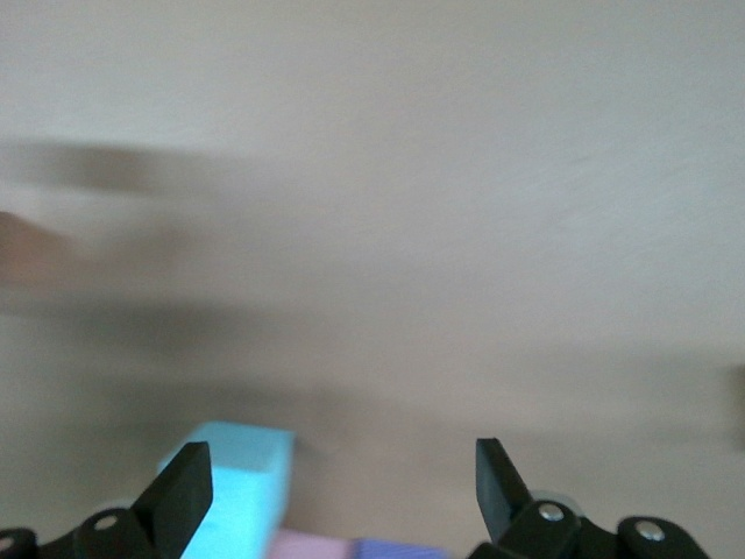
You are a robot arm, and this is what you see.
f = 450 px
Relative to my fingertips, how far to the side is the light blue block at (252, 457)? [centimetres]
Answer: 6.3 to the left
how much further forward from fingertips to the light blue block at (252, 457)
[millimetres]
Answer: 104
